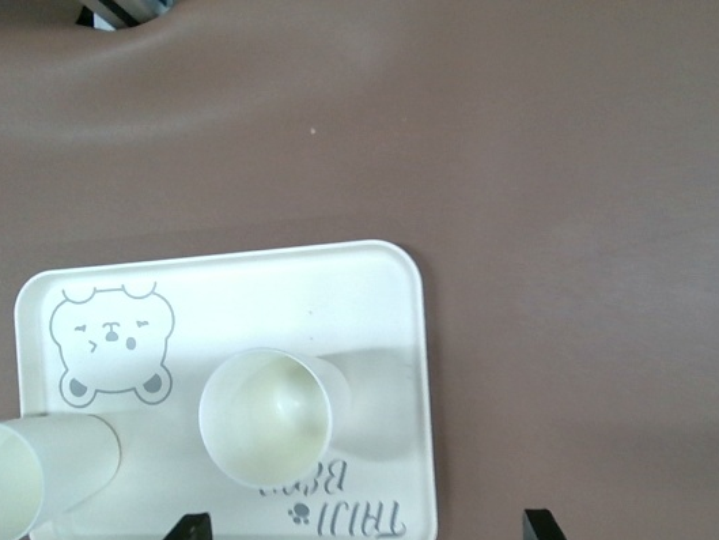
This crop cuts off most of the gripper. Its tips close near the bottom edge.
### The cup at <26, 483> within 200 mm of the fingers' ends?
No.

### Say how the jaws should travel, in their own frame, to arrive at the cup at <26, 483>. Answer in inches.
9.3 in to the left, 2.5 in down, 6.9 in forward.

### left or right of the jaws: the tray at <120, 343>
Left.

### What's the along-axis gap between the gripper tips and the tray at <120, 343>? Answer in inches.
9.1 in.

